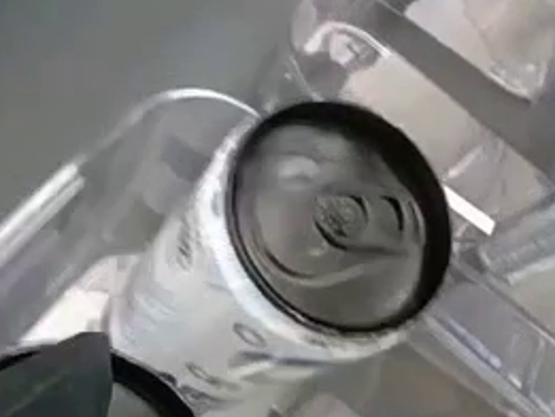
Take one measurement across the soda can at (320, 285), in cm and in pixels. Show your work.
Real size ≈ 5.2 cm
Edges: (194, 193), (398, 342)
Apparent size = sqrt((398 - 194)^2 + (342 - 193)^2) = 253 px
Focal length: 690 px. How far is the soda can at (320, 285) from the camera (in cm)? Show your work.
Depth = focal length * real size / apparent size = 690 * 5.2 / 253 = 14.2 cm
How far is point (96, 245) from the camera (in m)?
0.29
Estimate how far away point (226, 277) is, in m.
0.13
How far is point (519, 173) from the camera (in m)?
0.40
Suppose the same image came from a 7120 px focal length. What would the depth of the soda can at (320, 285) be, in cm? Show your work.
Depth = focal length * real size / apparent size = 7120 * 5.2 / 253 = 146.3 cm
